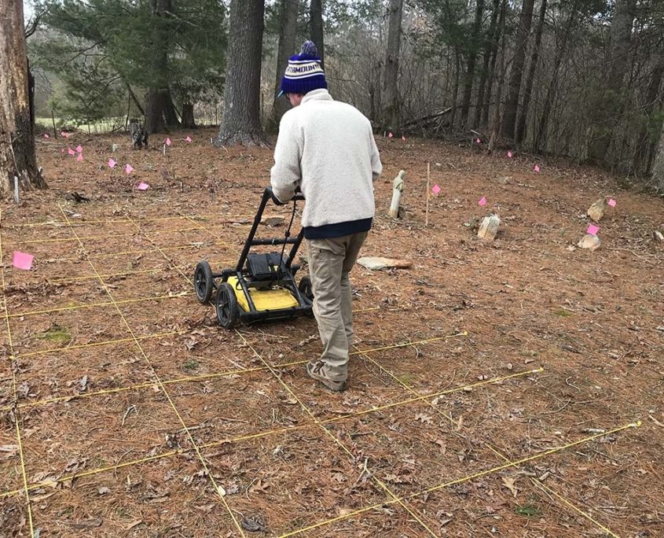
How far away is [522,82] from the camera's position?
44.3 ft

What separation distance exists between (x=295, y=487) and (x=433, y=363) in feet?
4.69

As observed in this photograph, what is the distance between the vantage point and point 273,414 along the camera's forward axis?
2697 mm

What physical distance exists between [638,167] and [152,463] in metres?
12.1

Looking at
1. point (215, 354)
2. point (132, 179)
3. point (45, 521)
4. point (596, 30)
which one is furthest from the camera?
point (596, 30)

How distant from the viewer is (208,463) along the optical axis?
2311 millimetres

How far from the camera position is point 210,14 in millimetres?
12828

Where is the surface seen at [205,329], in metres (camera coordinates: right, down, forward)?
(-0.86, 0.41, 3.57)

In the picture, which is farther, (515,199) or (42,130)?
(42,130)

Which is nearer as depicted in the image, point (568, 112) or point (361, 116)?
point (361, 116)

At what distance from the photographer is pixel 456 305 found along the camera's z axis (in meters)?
4.36

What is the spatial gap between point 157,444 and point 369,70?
17.0 meters

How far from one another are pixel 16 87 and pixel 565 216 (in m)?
7.62

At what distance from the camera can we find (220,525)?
199 cm

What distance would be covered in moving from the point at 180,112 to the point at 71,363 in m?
16.1

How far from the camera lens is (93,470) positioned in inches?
87.3

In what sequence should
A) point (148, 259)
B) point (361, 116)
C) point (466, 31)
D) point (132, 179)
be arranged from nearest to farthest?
point (361, 116), point (148, 259), point (132, 179), point (466, 31)

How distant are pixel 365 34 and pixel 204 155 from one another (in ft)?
44.9

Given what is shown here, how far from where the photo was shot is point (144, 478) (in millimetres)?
2195

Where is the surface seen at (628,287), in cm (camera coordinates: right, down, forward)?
(291, 18, 514)

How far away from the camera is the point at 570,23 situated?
40.8ft

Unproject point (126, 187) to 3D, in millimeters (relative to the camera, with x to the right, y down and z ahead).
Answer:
(-3061, -1214, 7812)

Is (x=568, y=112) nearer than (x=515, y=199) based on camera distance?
No
